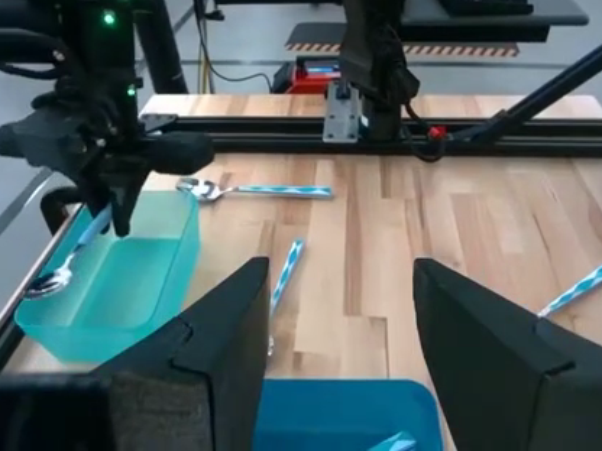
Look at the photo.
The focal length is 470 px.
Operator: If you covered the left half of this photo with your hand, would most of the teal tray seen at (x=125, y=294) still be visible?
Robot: no
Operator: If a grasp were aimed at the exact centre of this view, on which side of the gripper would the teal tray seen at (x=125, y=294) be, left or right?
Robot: left
